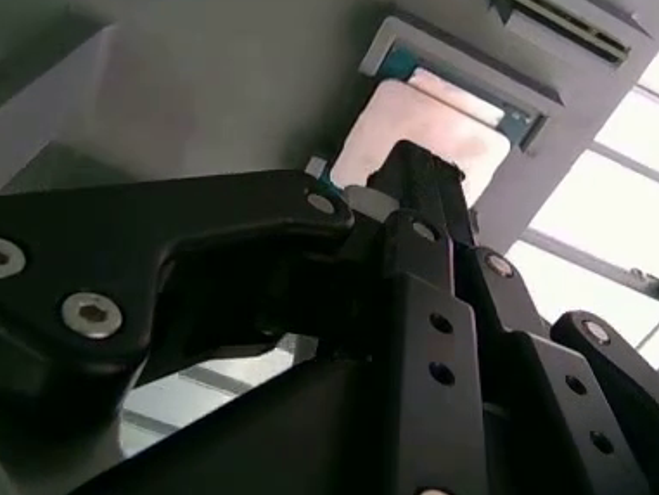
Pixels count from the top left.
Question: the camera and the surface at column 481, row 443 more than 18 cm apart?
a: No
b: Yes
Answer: a

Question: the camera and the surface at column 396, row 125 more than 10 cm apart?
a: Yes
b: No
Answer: a

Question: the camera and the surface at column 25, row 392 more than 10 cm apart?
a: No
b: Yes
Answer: a

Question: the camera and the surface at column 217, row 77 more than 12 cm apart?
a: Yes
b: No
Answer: a

